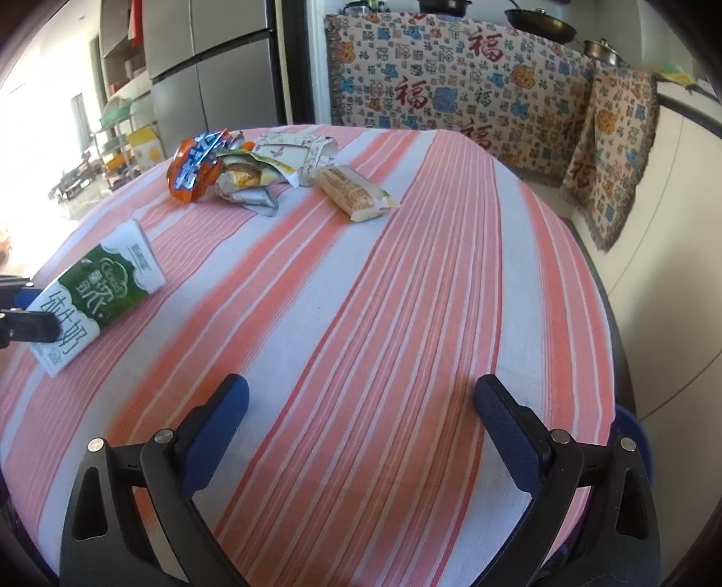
1. Need depth of point column 353, row 178 from the camera. (Unit: m)
It's roughly 0.203 m from the lens.
2. I'm checking: point column 303, row 490 further than 0.04 m from the camera?
yes
3. Nearer to camera: point column 180, row 389, or point column 303, row 100?
Point column 180, row 389 is closer to the camera.
4. Where along the depth axis is point column 552, row 264, counting from the camera (m)?
Close to 0.155 m.
5. I'm wondering how far point column 302, row 181 is from point column 552, row 264. (Unit: m)
0.221 m or so.
